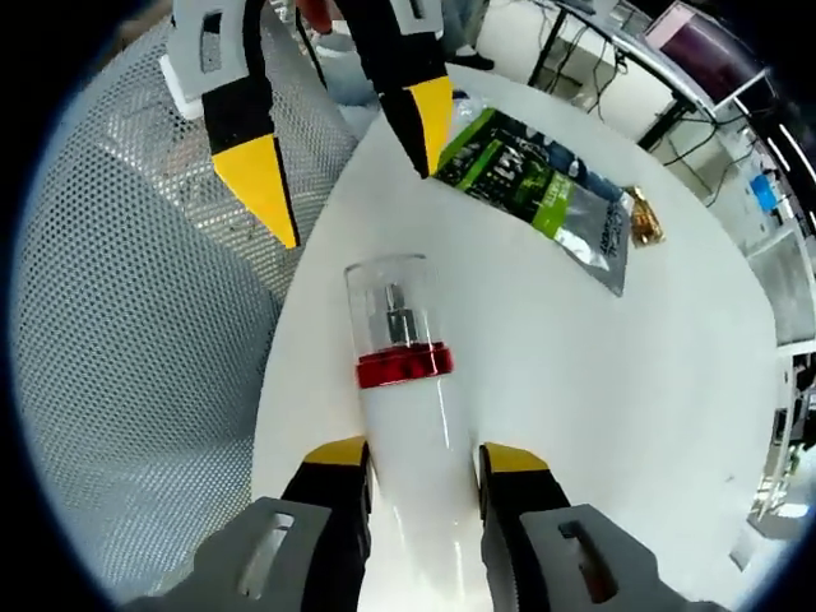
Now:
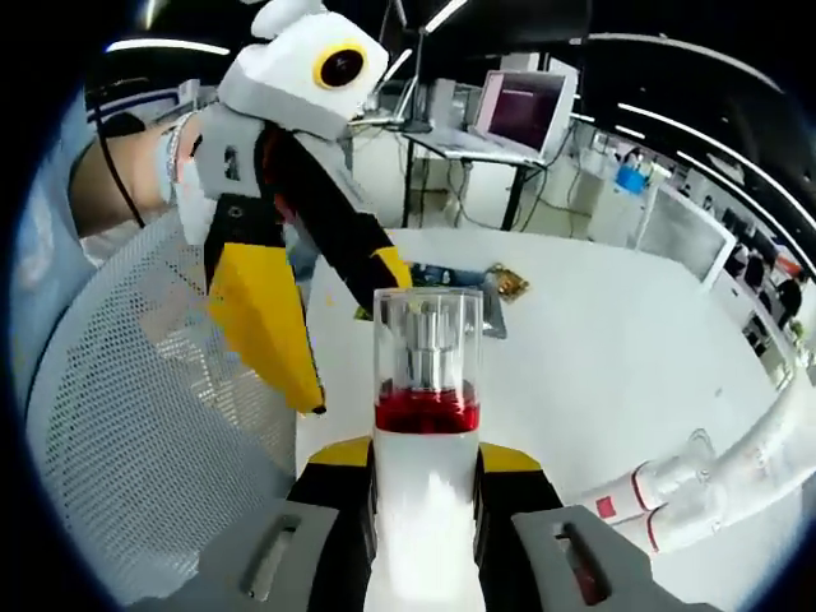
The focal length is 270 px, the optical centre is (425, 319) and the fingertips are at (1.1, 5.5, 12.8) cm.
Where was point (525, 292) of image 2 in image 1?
[657, 244]
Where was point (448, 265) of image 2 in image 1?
[580, 156]
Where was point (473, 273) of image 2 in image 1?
[607, 183]
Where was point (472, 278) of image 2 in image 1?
[603, 189]
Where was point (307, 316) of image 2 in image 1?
[359, 150]
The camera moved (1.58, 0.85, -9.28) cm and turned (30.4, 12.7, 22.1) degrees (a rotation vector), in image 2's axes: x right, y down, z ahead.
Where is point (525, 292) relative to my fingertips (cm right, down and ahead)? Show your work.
In image 1: (657, 244)
Lens distortion: too large to triangulate
Estimated depth: about 33.9 cm
Right of the camera: about 13.3 cm
Down from the camera: about -3.6 cm
Offset = (right, down, depth) - fingertips = (13.3, -3.6, 33.9) - (1.1, 5.5, 12.8) = (12.2, -9.1, 21.1) cm
Would closing now pinch that exact spot? no
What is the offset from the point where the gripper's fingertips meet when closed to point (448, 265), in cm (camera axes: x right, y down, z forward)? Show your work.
In image 1: (580, 156)
Lens distortion: too large to triangulate
Estimated depth: about 36.2 cm
Right of the camera = (x - centre x) * depth / focal length = (448 - 425) * 36.2 / 270 = 3.1 cm
Down from the camera = (y - centre y) * depth / focal length = (265 - 319) * 36.2 / 270 = -7.2 cm
Offset = (right, down, depth) - fingertips = (3.1, -7.2, 36.2) - (1.1, 5.5, 12.8) = (2.0, -12.7, 23.4) cm
Would closing now pinch that exact spot? no
